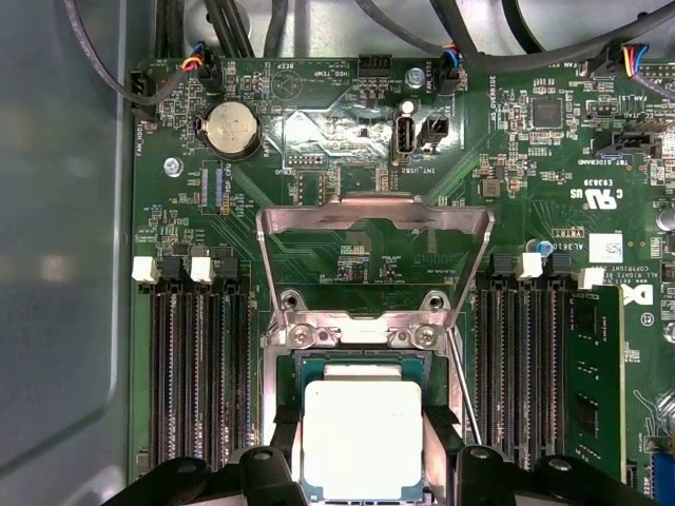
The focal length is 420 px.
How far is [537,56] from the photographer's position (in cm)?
15.5

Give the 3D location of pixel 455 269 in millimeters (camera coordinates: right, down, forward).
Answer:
(46, 4, 161)

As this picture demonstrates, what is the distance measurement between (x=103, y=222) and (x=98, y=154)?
24 mm

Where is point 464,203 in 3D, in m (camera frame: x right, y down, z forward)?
(0.049, -0.021, 0.162)

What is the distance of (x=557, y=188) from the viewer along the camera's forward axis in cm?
16.2

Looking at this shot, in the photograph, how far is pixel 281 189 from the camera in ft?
0.534

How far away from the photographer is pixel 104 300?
0.489 feet

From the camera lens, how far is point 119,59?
0.511ft

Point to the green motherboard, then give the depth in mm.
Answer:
(348,157), 163 mm

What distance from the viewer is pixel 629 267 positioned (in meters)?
0.160

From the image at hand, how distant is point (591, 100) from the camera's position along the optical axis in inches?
6.40

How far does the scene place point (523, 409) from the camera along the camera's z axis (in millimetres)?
157

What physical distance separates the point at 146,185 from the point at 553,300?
6.40 inches

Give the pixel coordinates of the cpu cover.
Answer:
[373, 216]

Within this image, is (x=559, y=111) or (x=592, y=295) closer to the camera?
(x=592, y=295)

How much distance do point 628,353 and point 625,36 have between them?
4.68 inches

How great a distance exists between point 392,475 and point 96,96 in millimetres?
170

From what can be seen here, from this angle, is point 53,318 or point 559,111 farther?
point 559,111

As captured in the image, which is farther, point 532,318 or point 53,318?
point 532,318
